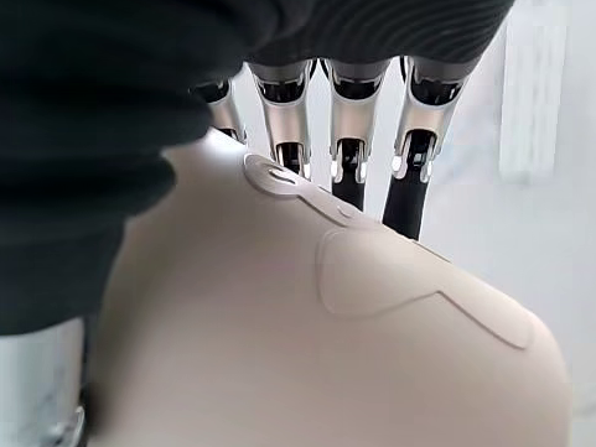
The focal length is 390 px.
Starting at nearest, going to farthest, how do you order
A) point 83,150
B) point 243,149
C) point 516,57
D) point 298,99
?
point 83,150 < point 243,149 < point 298,99 < point 516,57

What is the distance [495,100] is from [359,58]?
2.007ft

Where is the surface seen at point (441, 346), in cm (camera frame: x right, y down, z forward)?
(3.4, 2.9, 9.1)

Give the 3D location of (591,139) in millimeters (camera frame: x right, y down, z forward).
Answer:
(434, -125, 561)

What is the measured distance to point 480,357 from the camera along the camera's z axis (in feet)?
0.30

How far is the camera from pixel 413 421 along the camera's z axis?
3.28 inches

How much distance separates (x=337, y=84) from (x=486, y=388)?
10.1 cm

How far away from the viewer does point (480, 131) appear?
0.63 metres

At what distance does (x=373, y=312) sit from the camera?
0.297 feet

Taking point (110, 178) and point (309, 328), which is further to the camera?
point (309, 328)

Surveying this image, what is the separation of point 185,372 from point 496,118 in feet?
2.18

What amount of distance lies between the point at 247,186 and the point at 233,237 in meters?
0.01

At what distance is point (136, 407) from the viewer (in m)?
0.08

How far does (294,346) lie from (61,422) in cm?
4.4

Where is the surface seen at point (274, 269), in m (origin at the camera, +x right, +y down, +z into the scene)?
(-0.005, 0.011, 0.090)

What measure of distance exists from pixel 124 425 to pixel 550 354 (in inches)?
4.07

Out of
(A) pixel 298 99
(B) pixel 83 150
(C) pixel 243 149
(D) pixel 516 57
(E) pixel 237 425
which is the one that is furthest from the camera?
(D) pixel 516 57

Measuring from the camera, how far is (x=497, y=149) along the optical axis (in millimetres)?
628

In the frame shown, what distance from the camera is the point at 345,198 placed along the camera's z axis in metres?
0.18

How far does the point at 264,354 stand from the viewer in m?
0.08

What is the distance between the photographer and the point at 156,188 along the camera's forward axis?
66mm

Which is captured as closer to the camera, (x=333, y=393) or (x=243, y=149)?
(x=333, y=393)

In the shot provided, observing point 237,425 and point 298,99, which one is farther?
point 298,99
